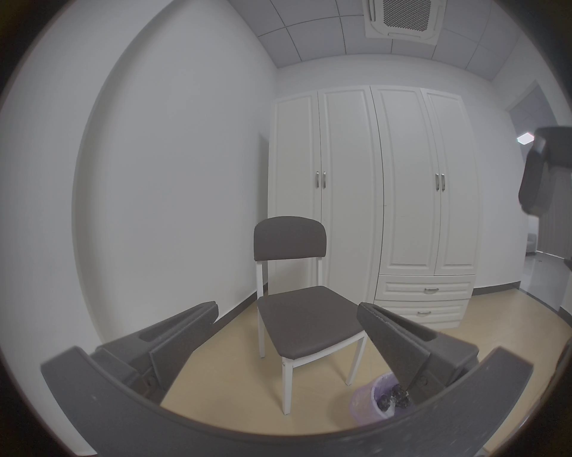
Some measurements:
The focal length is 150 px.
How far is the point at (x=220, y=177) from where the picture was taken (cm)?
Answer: Somewhere near 95.6 centimetres.
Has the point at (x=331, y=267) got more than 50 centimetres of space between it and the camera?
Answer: Yep.
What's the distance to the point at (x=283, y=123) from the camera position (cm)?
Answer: Estimated at 103.8 centimetres.
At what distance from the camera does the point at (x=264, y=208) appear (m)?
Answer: The camera is 1.503 metres from the point at (x=264, y=208).
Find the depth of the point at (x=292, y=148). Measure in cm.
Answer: Maybe 103.2 centimetres.
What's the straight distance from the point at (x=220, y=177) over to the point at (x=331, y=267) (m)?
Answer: Around 0.961 metres, point to point.
